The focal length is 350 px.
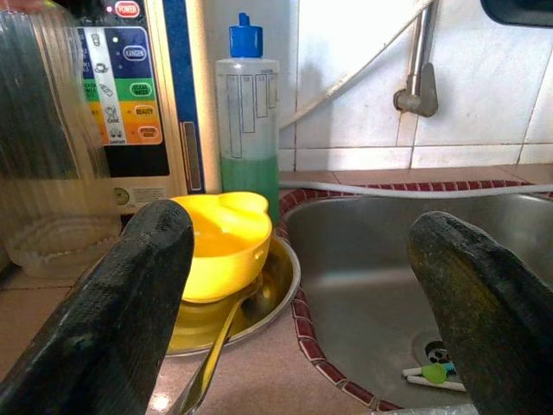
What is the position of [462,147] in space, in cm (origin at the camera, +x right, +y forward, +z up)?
(30.4, 57.8, 10.1)

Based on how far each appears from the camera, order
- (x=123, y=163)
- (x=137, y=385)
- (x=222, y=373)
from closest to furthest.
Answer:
(x=137, y=385) < (x=222, y=373) < (x=123, y=163)

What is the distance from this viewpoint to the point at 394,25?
1.587 ft

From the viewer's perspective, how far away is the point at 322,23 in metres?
0.475

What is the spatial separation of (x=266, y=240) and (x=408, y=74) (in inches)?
14.49

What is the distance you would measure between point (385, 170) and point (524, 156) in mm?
253

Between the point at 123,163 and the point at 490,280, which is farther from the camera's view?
the point at 123,163

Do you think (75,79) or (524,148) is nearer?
(75,79)

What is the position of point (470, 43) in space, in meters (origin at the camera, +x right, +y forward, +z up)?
(0.279, 0.507, 0.240)

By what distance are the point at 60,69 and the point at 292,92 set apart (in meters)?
0.302

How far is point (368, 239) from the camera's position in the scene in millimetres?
520

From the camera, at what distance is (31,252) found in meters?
0.309

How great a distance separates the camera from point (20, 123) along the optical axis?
10.83 inches

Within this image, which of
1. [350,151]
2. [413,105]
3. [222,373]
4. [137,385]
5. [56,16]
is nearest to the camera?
[137,385]

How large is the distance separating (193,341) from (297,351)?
0.071m

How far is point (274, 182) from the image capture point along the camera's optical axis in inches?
14.73

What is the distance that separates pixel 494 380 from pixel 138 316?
0.069 meters

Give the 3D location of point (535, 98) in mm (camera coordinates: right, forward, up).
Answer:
(410, 558, 175)

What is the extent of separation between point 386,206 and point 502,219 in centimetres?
18.2

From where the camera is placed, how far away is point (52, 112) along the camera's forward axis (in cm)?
29.0

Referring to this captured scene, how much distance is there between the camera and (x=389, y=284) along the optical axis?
54.1 centimetres

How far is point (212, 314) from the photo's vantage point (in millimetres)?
255
